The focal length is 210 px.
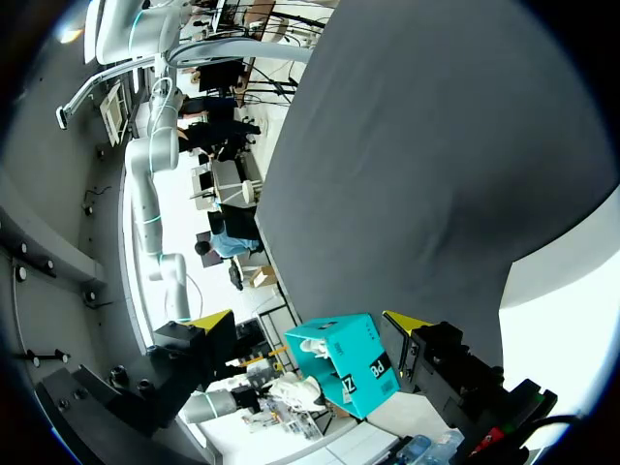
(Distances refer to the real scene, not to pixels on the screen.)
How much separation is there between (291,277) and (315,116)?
715mm

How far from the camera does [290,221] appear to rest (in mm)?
804

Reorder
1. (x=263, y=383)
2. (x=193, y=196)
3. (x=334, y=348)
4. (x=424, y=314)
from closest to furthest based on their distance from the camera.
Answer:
(x=424, y=314)
(x=334, y=348)
(x=263, y=383)
(x=193, y=196)

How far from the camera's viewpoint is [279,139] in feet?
2.33

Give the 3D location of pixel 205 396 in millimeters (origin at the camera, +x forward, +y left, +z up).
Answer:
(425, 314, -489)

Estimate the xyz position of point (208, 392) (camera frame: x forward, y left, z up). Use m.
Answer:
(0.446, 0.312, -0.487)

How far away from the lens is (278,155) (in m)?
0.75

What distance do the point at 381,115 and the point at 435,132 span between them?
0.394 ft

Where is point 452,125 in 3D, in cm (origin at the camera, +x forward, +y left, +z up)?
(22.1, -22.2, 17.2)

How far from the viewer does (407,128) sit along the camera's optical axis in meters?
0.29

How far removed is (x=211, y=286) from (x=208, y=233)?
35.20 inches

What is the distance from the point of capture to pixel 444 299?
0.31 metres

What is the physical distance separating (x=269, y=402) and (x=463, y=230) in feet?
11.83

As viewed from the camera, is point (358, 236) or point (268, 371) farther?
point (268, 371)

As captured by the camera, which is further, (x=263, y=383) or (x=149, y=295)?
(x=149, y=295)

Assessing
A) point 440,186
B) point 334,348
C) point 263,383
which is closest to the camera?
point 440,186

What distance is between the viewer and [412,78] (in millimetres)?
240

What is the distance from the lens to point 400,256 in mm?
390

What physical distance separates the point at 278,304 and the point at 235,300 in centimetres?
74.1

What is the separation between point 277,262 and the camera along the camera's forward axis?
1.08 meters

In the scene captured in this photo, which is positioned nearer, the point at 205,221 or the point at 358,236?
the point at 358,236

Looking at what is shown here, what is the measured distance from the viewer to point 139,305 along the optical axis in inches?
87.57

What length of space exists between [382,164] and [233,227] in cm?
189.6
